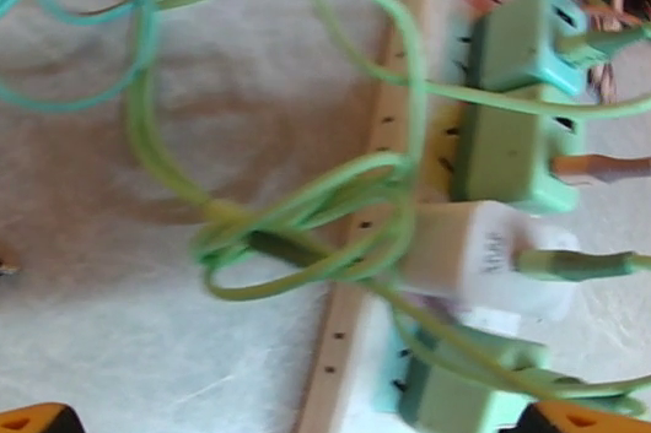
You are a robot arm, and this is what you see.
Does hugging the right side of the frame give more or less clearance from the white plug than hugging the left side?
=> less
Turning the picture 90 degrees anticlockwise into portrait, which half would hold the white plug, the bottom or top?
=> top
